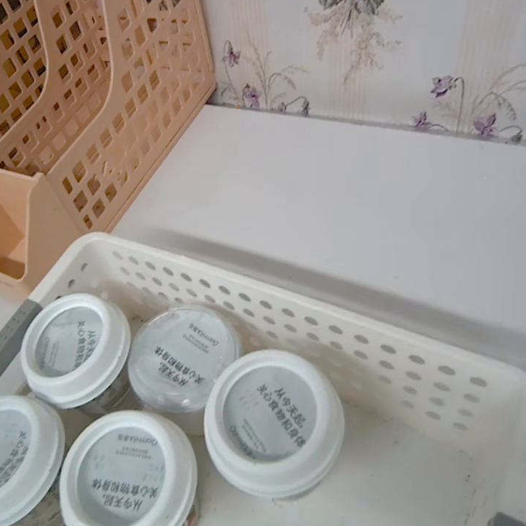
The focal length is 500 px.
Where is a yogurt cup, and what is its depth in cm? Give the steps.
Position in the image: (273, 420)
Edge pixels: (208, 401), (340, 448)
Apparent size = sqrt((340 - 208)^2 + (448 - 401)^2) = 140 px
Physical size: about 6.9 cm
Distance = focal length * physical size / apparent size = 500 * 6.9 / 140 = 24.6 cm
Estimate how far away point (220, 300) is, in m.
0.325
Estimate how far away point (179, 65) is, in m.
0.502
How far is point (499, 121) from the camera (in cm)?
44.3
